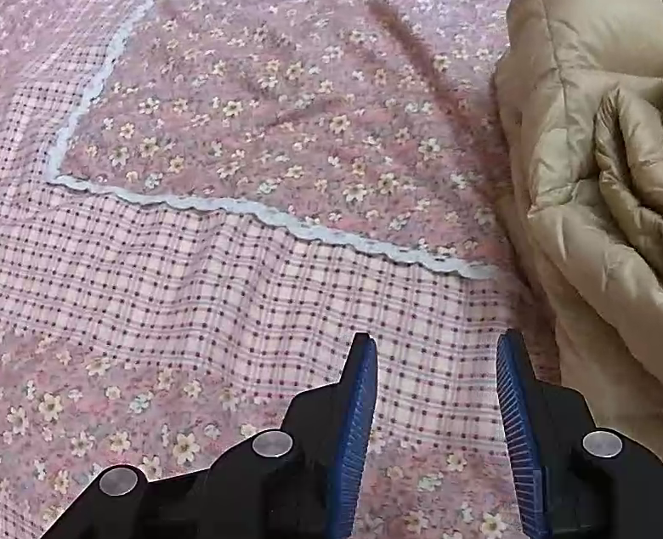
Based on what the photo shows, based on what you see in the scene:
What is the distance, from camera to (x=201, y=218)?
24.2 centimetres

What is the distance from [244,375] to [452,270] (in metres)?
0.101

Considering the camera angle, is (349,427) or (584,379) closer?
(349,427)

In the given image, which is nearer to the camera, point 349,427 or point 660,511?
point 660,511

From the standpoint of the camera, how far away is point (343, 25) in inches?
11.88

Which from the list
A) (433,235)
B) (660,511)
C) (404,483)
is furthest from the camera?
(433,235)

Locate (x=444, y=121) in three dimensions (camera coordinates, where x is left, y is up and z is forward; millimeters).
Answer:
(-59, 78, 266)

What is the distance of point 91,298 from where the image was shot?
22.3cm

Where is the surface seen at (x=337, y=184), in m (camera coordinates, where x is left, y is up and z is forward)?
(-0.002, 0.040, 0.250)

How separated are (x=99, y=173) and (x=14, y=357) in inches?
4.04

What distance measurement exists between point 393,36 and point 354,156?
0.096m

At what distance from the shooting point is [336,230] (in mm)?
239

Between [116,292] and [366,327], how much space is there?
0.372ft

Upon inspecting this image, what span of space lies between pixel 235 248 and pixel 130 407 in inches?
3.31

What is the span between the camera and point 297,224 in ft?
0.789

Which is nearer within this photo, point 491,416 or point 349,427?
point 349,427

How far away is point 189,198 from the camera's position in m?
0.246

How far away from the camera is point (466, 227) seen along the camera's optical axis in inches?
9.39

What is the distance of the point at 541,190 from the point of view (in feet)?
0.594

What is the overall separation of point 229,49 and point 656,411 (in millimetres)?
290

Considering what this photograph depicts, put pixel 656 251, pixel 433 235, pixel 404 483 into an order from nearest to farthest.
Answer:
pixel 656 251, pixel 404 483, pixel 433 235

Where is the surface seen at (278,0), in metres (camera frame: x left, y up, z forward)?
(0.042, 0.175, 0.317)

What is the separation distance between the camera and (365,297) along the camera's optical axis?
22.5 centimetres
